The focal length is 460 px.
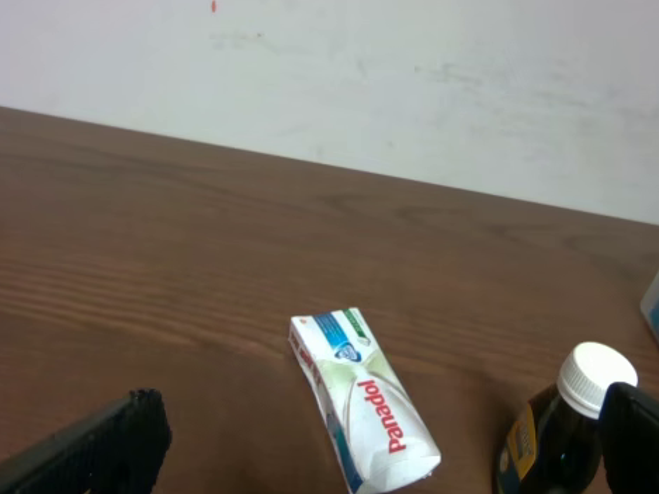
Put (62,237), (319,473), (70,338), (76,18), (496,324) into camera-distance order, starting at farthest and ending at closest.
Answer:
(76,18), (62,237), (496,324), (70,338), (319,473)

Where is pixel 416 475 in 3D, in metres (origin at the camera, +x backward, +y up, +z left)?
(-0.244, -0.125, -0.048)

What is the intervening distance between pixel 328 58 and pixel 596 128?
0.345 metres

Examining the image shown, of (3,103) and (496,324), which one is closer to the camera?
(496,324)

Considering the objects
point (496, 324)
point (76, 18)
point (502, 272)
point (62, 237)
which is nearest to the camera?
point (496, 324)

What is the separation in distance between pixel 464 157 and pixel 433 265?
20.6cm

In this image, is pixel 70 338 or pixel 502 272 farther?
pixel 502 272

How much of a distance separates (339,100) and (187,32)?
7.59 inches

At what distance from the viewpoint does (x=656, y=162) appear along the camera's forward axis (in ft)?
1.814

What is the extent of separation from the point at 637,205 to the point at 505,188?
0.187 m

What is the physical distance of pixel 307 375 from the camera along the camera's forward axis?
0.302 m

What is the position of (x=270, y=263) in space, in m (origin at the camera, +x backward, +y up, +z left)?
(-0.423, -0.015, 0.052)

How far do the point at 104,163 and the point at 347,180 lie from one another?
284mm

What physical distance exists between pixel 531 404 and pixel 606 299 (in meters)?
0.270

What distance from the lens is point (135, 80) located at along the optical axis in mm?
595

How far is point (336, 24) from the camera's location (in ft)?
1.721

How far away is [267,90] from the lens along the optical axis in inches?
22.73

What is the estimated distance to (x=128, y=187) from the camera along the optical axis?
50.8 centimetres

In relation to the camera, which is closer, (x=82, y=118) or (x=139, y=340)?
(x=139, y=340)

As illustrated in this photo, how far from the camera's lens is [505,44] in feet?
1.666

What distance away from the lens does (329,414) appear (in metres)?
0.271

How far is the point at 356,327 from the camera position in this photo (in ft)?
1.029

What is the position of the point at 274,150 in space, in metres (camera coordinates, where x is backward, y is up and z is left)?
(-0.621, 0.128, 0.071)
